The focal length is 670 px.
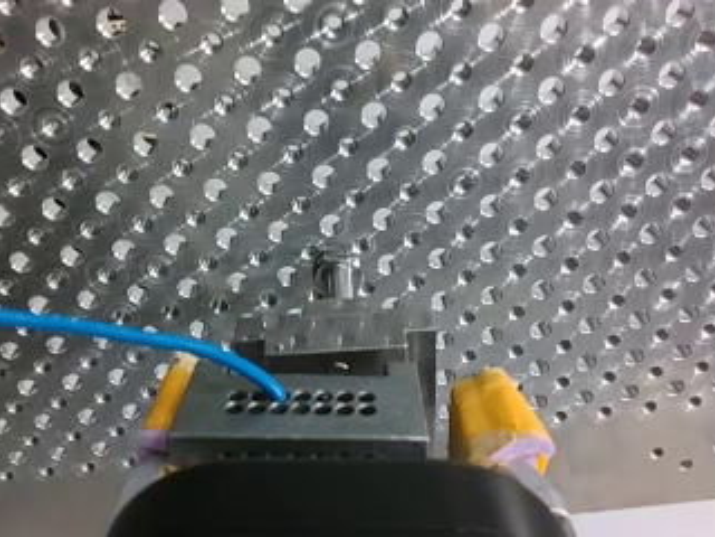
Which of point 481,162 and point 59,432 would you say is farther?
point 59,432

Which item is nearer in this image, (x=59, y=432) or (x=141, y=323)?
(x=141, y=323)

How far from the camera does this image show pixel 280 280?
25.9cm

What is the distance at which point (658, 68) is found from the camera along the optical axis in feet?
0.745

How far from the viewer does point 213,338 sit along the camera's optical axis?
0.271m

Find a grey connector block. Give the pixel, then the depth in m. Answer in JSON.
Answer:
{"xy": [302, 408], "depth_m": 0.118}

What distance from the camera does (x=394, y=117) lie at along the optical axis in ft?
0.753

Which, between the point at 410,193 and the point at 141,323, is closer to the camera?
the point at 410,193

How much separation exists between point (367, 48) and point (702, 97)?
114 mm

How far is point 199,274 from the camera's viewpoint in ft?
0.841

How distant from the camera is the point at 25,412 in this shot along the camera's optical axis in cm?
28.7

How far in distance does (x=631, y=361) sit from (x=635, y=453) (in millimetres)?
55

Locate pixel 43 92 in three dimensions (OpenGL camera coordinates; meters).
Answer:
(-0.103, 0.057, -0.219)

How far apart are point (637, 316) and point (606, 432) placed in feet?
0.203

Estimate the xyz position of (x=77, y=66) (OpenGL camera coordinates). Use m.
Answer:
(-0.090, 0.065, -0.216)

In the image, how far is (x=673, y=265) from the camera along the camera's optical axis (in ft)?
0.868

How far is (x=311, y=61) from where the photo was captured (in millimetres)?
219

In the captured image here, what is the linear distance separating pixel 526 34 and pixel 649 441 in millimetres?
196
